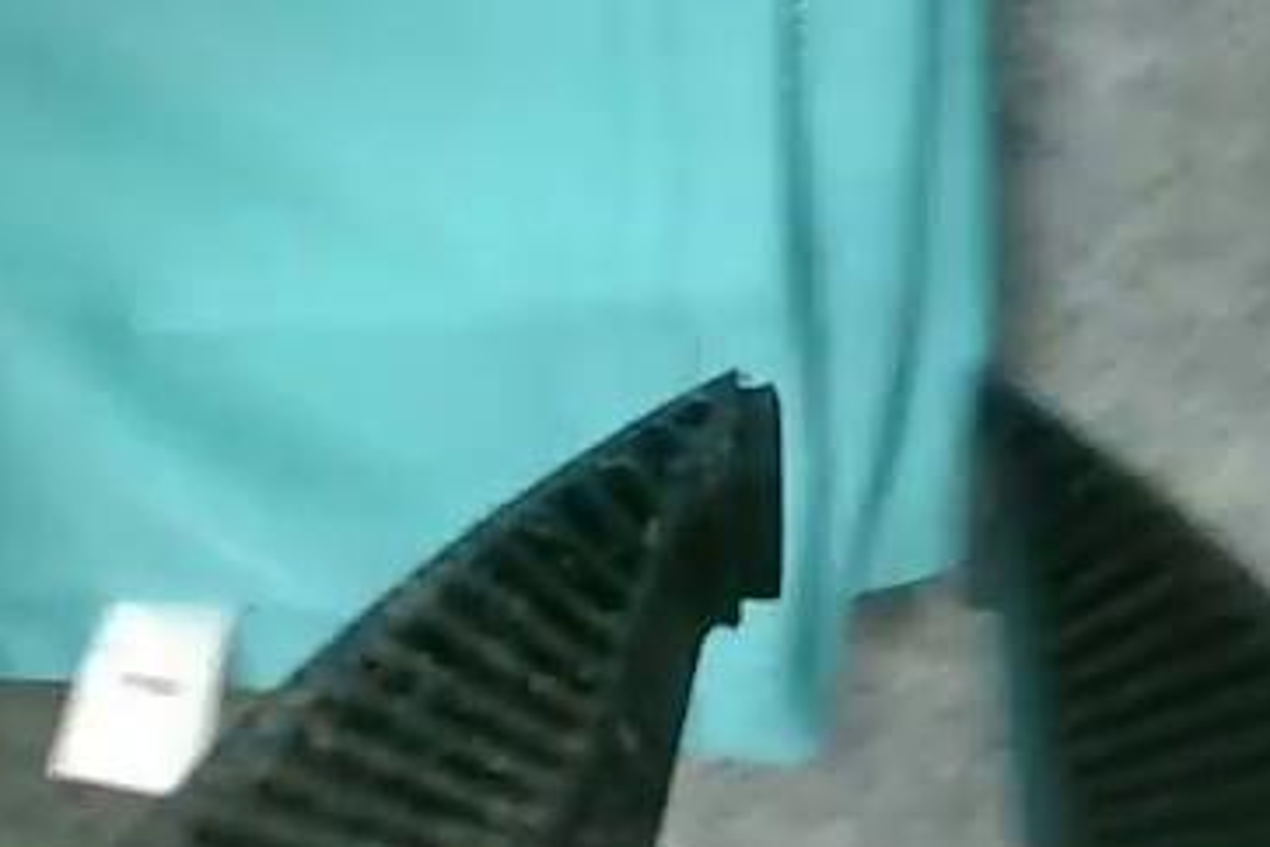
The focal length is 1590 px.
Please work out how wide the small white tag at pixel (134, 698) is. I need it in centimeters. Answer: 1.8
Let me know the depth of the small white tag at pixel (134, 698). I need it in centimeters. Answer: 19.2
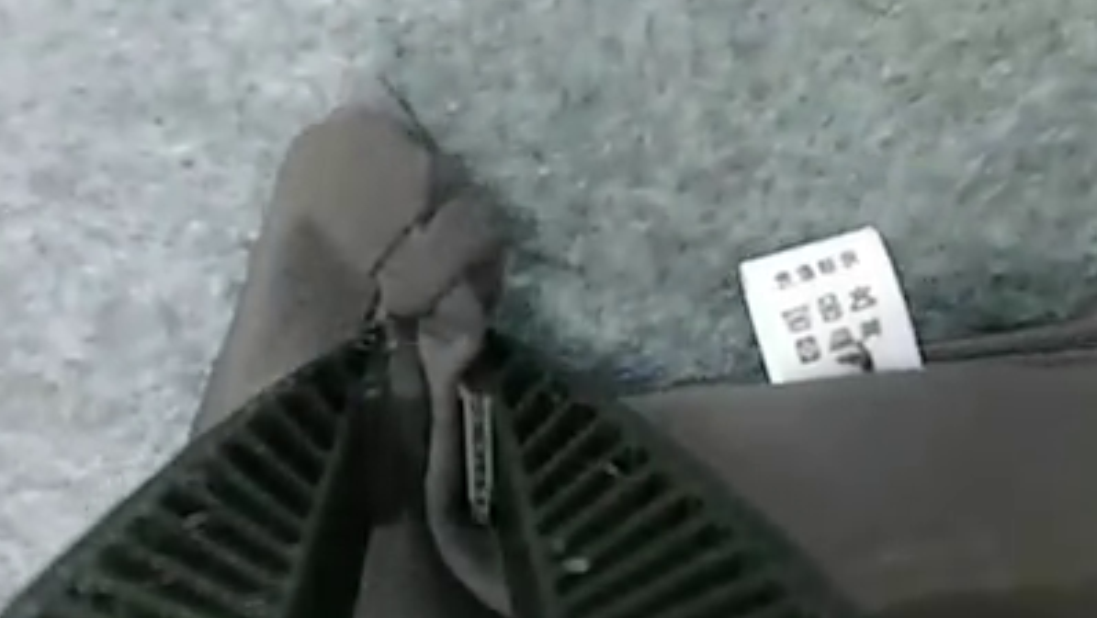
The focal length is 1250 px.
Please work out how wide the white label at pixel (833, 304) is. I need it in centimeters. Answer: 1.6
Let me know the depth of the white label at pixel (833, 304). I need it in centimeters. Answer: 12.7
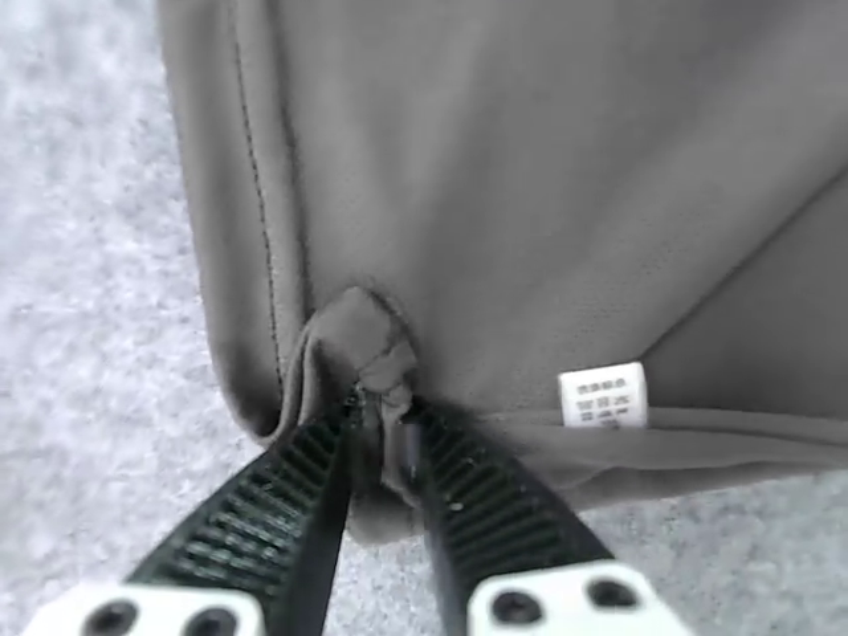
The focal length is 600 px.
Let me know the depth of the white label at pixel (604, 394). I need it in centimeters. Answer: 11.9
